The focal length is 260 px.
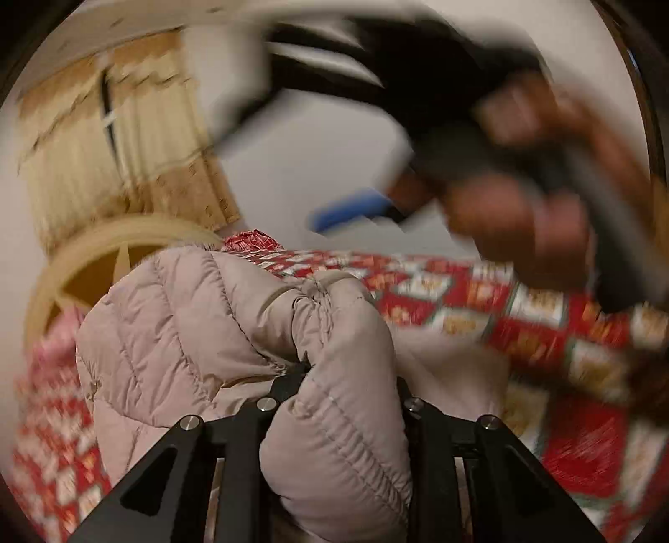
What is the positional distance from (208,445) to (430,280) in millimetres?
432

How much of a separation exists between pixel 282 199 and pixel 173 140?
3.256ft

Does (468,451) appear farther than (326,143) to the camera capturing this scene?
No

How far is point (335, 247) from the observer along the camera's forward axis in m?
1.88

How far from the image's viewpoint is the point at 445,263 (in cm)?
48.3

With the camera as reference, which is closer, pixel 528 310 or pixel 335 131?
pixel 528 310

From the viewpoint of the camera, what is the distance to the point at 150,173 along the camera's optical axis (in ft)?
4.11

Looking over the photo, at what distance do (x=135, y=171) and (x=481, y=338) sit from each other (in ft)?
6.25

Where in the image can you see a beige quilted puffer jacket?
(188,318)

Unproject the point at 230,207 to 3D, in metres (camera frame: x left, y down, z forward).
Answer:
(0.775, -0.571, 1.682)

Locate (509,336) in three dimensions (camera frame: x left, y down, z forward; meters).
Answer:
(-0.209, 0.060, 0.258)

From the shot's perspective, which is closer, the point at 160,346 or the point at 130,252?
the point at 160,346

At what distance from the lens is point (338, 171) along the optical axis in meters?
1.44

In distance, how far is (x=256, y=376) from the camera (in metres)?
0.16

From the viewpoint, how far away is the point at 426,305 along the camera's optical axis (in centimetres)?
37.7

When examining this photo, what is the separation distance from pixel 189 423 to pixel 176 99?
2.08m

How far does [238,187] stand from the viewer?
173.7 centimetres

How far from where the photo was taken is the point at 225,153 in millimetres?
1603
